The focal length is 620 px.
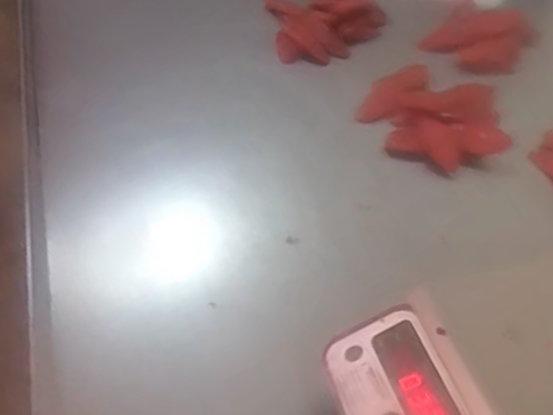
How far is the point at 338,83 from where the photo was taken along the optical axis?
2.858 ft

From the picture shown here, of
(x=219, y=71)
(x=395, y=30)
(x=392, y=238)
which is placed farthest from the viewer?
(x=395, y=30)

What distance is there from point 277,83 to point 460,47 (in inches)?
12.49

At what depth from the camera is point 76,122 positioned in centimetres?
76.4

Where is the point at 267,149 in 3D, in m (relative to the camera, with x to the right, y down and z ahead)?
(-0.011, -0.076, 0.789)

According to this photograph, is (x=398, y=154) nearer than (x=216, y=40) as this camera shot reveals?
Yes

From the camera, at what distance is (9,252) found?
1.508 m

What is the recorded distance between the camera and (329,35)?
927 mm

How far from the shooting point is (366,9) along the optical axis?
986mm

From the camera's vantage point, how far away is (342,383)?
50.4 cm

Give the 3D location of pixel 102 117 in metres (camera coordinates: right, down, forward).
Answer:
(-0.223, -0.117, 0.772)

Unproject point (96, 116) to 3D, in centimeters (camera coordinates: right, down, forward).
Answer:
(-22.9, -11.7, 76.7)

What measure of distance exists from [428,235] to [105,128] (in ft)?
1.353

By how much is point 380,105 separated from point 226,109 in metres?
0.207

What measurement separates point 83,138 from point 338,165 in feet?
1.056

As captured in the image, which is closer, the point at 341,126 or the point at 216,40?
the point at 341,126

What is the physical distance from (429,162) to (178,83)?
352 mm

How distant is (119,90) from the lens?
811 millimetres

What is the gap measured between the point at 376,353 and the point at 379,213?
0.246 metres

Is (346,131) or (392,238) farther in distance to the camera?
(346,131)

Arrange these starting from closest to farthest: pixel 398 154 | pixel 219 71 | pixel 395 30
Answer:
pixel 398 154 → pixel 219 71 → pixel 395 30

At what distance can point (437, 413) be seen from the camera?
0.468 metres

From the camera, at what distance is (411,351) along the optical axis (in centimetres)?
49.4
